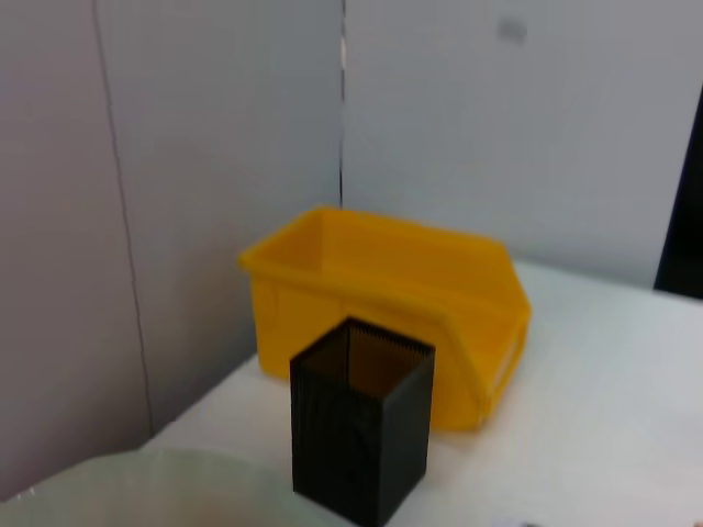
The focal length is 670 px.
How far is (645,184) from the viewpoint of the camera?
75.7cm

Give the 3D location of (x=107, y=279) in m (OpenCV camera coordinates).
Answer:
(-0.178, 0.010, 0.507)

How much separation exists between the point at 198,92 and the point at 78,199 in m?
0.15

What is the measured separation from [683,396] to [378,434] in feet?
1.06

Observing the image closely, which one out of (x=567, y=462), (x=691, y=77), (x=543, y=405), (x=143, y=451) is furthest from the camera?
(x=691, y=77)

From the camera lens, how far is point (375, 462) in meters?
0.42

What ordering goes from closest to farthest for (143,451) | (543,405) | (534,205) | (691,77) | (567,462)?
(143,451), (567,462), (543,405), (691,77), (534,205)

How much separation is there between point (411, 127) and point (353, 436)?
0.49 meters

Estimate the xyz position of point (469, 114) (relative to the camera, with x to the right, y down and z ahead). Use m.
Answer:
(0.147, -0.178, 0.789)

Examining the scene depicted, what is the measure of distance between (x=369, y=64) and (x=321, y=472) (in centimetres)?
52.0

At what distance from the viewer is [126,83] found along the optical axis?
1.597ft

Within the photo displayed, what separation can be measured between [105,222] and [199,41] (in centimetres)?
17.2

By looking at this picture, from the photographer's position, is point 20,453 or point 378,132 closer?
point 20,453

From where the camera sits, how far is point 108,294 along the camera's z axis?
511 millimetres

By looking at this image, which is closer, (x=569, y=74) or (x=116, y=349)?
(x=116, y=349)

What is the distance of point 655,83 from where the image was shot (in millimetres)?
711

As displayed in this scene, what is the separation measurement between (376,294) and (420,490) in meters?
0.14

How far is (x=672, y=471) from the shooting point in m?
0.50

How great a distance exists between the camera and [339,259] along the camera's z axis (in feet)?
2.12

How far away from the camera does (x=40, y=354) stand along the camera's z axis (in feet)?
1.53

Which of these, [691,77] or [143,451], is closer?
[143,451]

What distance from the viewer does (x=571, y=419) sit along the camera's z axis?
0.55 meters

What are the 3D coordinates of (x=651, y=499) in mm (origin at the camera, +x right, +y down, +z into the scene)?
(217, 165, 476)
